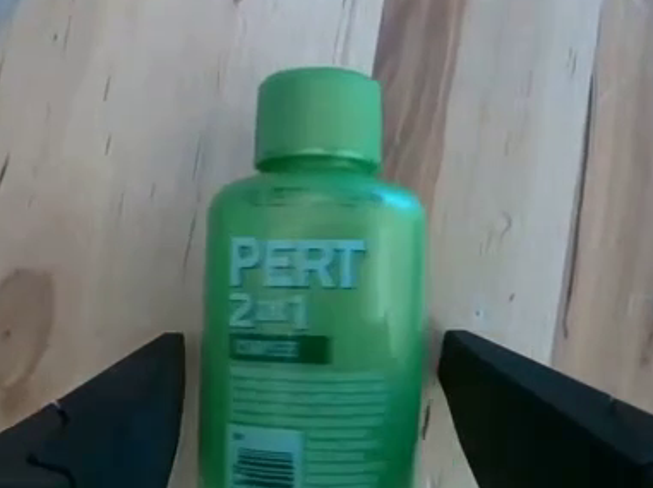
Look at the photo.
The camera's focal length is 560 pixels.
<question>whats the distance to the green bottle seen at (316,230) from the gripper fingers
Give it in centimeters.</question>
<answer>3.4 centimeters</answer>
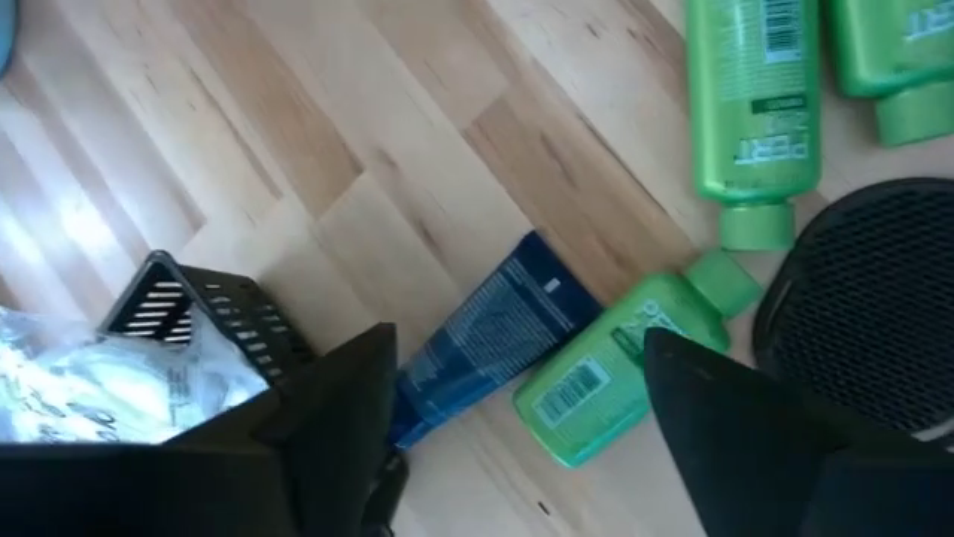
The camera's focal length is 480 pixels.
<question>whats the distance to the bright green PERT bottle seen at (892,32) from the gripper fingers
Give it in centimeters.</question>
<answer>14.8 centimeters</answer>
